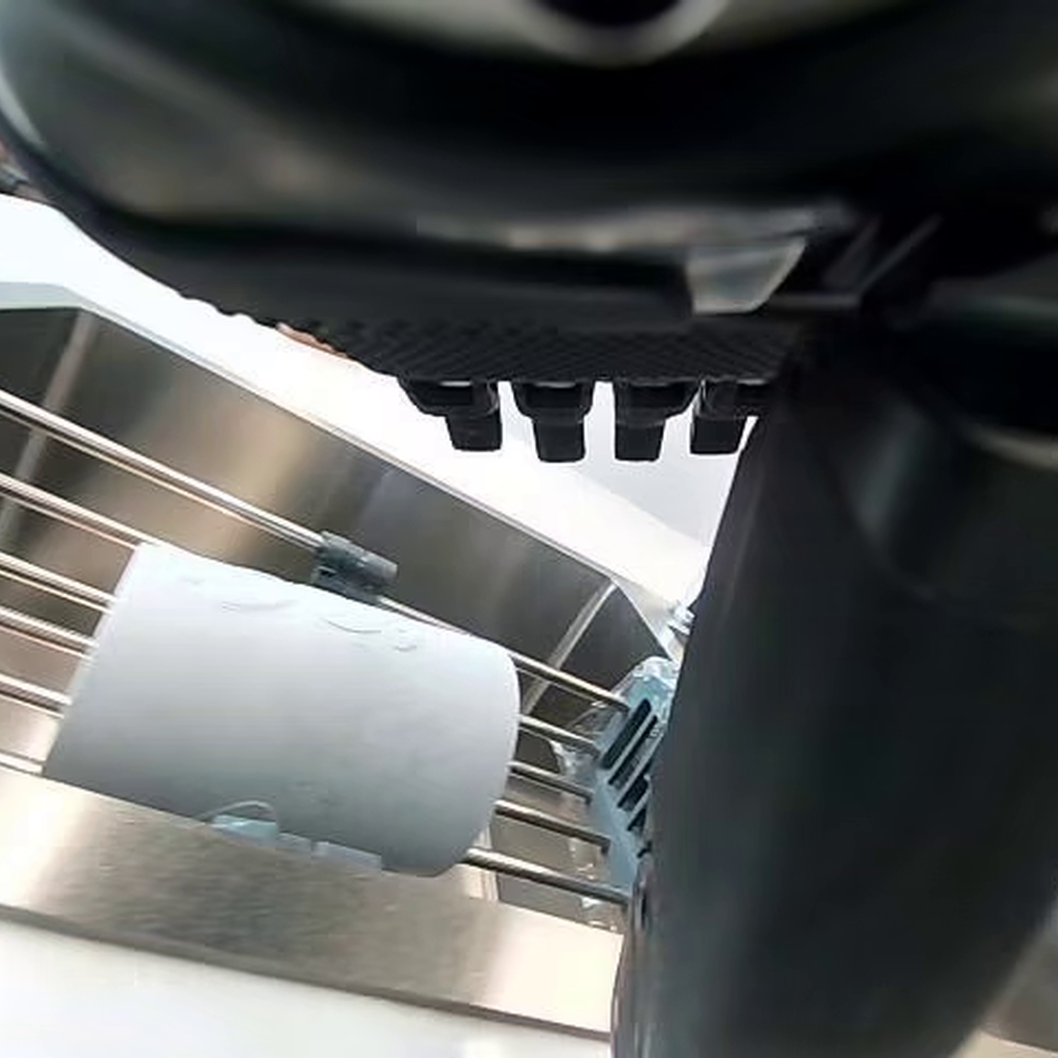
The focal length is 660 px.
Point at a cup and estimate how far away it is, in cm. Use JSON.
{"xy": [283, 706], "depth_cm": 15.8}
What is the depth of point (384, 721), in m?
0.167
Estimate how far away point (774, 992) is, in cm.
6.3
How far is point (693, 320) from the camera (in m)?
0.056
